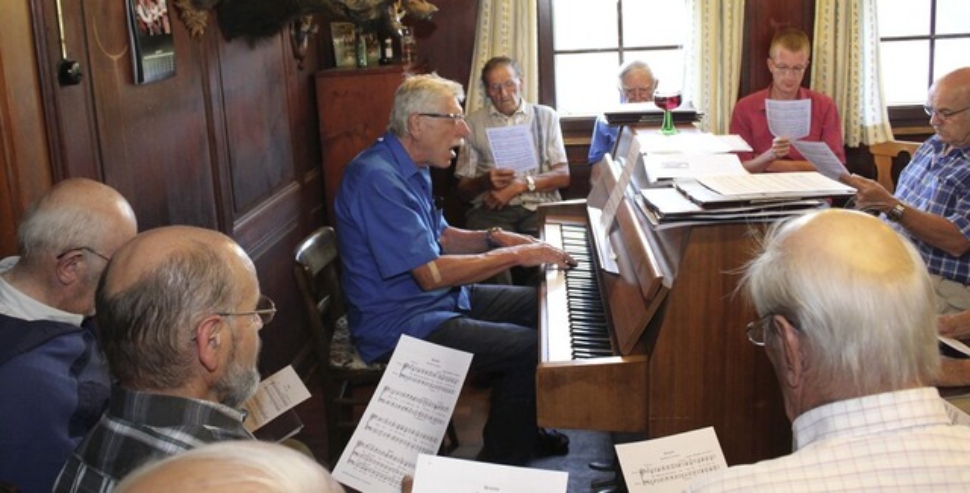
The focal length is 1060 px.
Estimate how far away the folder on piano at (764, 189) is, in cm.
230.1
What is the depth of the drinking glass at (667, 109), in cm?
346.7
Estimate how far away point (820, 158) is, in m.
3.28
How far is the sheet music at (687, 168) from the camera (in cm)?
282.4
